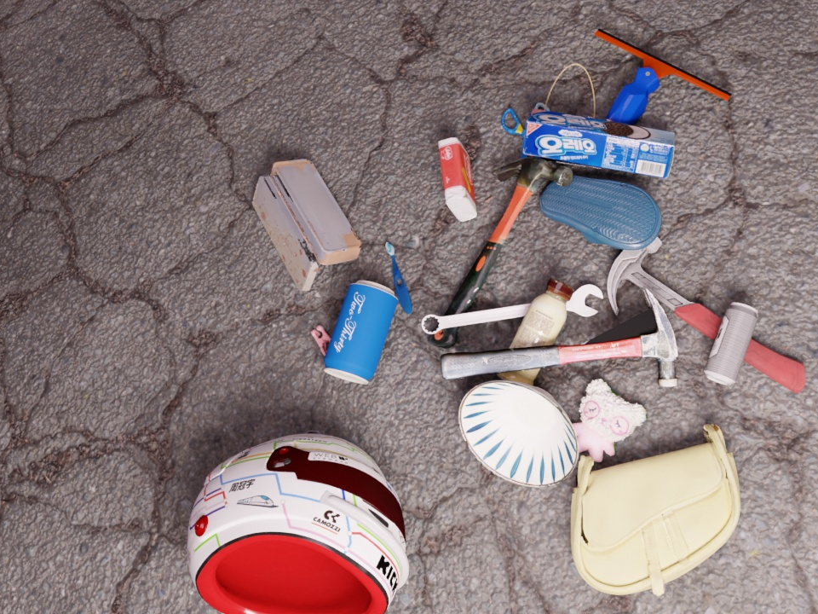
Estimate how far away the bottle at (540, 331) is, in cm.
112.9
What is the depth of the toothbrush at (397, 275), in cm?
124.9
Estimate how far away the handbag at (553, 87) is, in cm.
126.9
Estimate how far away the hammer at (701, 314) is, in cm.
110.8
